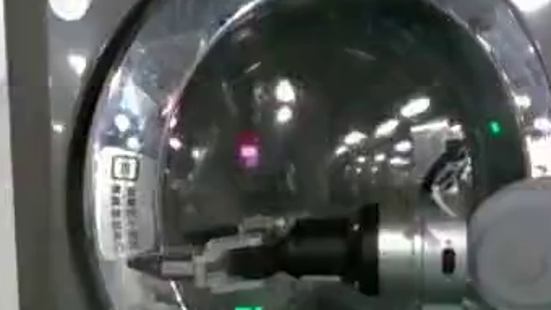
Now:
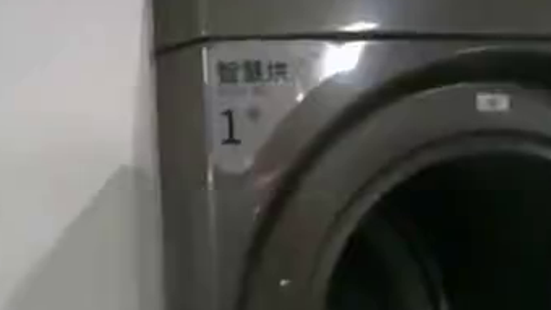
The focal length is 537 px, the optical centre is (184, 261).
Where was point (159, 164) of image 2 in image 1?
[3, 10]
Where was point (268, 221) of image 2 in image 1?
[104, 67]
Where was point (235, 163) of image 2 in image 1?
[72, 8]
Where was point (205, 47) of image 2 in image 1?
out of view
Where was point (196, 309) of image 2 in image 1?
[37, 146]
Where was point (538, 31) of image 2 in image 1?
out of view
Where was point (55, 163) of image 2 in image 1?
out of view
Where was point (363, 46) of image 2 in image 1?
out of view
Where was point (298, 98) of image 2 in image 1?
out of view
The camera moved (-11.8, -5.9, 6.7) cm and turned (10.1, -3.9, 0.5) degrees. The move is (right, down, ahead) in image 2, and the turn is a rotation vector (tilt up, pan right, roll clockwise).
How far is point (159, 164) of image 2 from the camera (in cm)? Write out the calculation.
In image 1: (3, 10)
Lens distortion: small
With the camera's turn undone = (3, 10) rotated by (-10.1, 3.9, -0.5) degrees = (51, 123)
Shift in x = 51 - 159 = -108 px
Pixels from centre = 51 - 184 = -133 px
Depth = (focal length × move right - pixels from centre × move ahead) / shift = (537 × (-11.8) - (-133) × 6.7) / (-108) = (-6336.6 - (-891.1)) / (-108) = -5445.5 / (-108) = 50.4 cm
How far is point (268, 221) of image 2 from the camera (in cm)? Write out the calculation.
In image 1: (104, 67)
Lens distortion: small
With the camera's turn undone = (104, 67) rotated by (-10.1, 3.9, -0.5) degrees = (143, 170)
Shift in x = 143 - 268 = -125 px
Pixels from centre = 143 - 184 = -41 px
Depth = (focal length × move right - pixels from centre × move ahead) / shift = (537 × (-11.8) - (-41) × 6.7) / (-125) = (-6336.6 - (-274.7)) / (-125) = -6061.9 / (-125) = 48.5 cm
